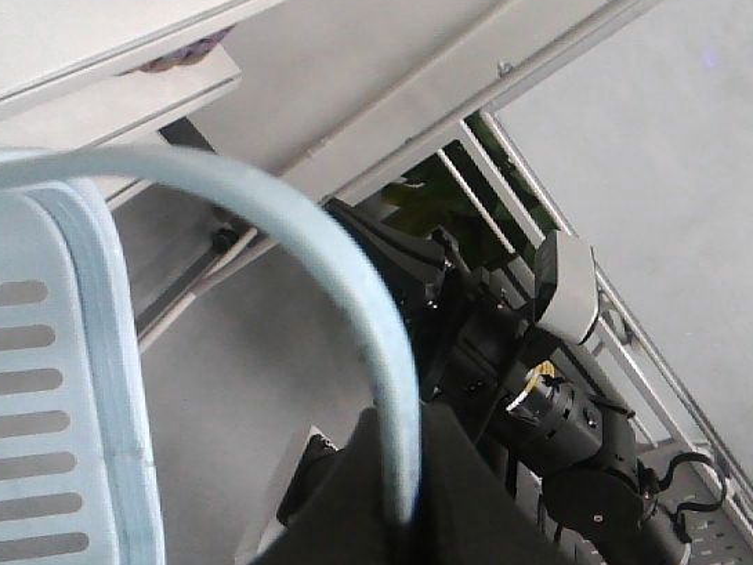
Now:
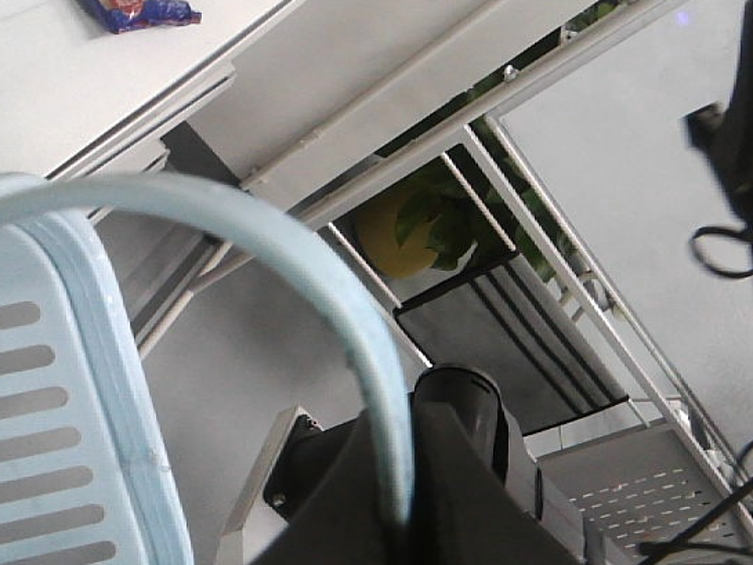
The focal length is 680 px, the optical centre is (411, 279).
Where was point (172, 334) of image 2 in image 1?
[171, 337]
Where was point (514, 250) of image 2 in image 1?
[513, 251]
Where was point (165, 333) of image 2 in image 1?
[163, 333]
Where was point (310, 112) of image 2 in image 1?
[317, 120]
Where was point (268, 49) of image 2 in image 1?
[275, 55]
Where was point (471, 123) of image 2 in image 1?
[467, 119]
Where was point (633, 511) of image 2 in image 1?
hidden
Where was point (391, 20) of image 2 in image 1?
[396, 26]
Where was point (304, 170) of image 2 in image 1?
[311, 179]
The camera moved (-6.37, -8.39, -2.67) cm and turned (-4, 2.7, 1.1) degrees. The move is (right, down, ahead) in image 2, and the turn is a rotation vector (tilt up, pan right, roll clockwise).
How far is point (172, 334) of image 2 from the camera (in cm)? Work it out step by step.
Match in image 1: (171, 337)
Lens distortion: small
Without the rotation = (171, 337) rotated by (4, -2.7, -1.1) degrees = (136, 295)
Parallax in y = 295 − 334 = -39 px
Pixels from centre = 295 − 279 = 16 px
Depth = (focal length × move down − pixels from centre × move ahead) / parallax = (680 × (-8.39) − 16 × (-2.67)) / (-39) = (-5705.2 − (-42.72)) / (-39) = -5662.48 / (-39) = 145.2 cm
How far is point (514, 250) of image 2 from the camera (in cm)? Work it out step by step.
Match in image 1: (513, 251)
Lens distortion: small
Without the rotation = (513, 251) rotated by (4, -2.7, -1.1) degrees = (480, 202)
Parallax in y = 202 − 250 = -48 px
Pixels from centre = 202 − 279 = -77 px
Depth = (focal length × move down − pixels from centre × move ahead) / parallax = (680 × (-8.39) − (-77) × (-2.67)) / (-48) = (-5705.2 − 205.59) / (-48) = -5910.79 / (-48) = 123.1 cm
